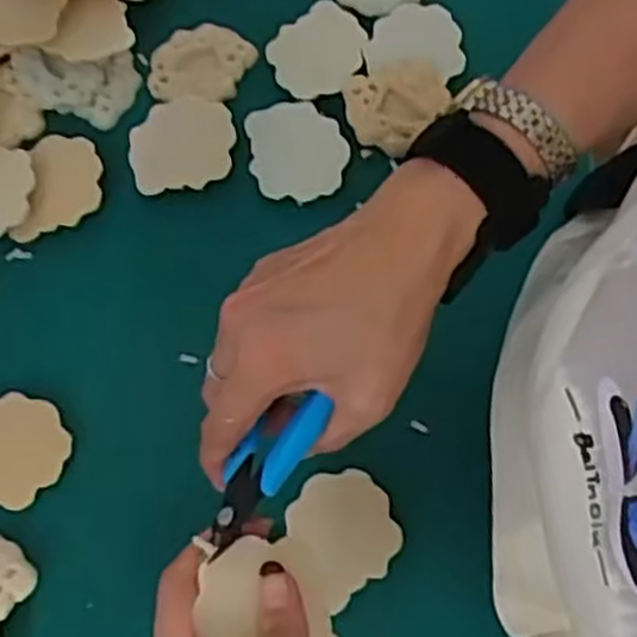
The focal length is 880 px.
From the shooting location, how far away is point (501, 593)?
14.93 inches

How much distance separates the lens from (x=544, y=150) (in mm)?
338

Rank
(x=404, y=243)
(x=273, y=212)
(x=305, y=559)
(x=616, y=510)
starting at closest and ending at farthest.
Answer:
(x=616, y=510), (x=404, y=243), (x=305, y=559), (x=273, y=212)

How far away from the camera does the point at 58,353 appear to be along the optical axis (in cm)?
49.6

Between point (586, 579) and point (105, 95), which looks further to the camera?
point (105, 95)

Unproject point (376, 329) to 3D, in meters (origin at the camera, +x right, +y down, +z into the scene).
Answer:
(0.023, 0.004, 0.342)

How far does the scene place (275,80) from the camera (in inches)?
20.87

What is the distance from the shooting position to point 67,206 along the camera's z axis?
0.51 metres

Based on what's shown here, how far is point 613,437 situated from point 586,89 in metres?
0.14

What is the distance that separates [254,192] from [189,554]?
0.759ft

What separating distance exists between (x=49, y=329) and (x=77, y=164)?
0.10 m

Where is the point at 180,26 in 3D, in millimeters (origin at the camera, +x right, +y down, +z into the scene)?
(-86, -182, 541)

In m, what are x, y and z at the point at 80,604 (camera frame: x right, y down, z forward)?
(-0.122, 0.146, 0.469)

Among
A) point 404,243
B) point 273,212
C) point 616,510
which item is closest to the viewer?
point 616,510

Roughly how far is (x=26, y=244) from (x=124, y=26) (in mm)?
140

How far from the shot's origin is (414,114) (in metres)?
0.52

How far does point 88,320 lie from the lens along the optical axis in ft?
1.64

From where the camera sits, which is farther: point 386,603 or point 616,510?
point 386,603

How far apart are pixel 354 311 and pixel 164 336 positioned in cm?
18.8

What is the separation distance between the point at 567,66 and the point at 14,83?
34.8 centimetres

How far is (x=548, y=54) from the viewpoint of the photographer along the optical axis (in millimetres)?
333

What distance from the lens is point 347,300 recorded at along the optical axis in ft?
1.13
